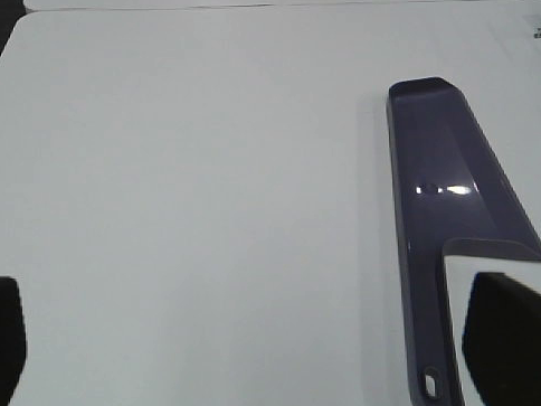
- How far off is the dustpan seen at x=454, y=194 from whoever took this picture? Tell me briefly.
- 462 millimetres, roughly.
- Please determine how far apart the dustpan seen at x=454, y=194 and the point at x=133, y=317 are. Tell me briefly.
- 272 millimetres
- Quick one: depth of the point at x=382, y=288? Tell me briefly.
- It's 417 millimetres away.
- Say the depth of the point at x=167, y=338. Tell me briefly.
- Maybe 388 millimetres.
- which one closer to camera, the point at x=133, y=317 or the point at x=3, y=25? Tell me briefly.
- The point at x=133, y=317, it seems.
- Is the point at x=333, y=265 at a shallower depth than the point at x=323, y=15?
- yes
- The point at x=382, y=288 to the point at x=333, y=265, how far? Tell me briefly.
- The distance is about 39 millimetres.
- In the actual world, the point at x=370, y=55 is how far from the point at x=323, y=15? Tell me briefly.
- Approximately 85 millimetres.
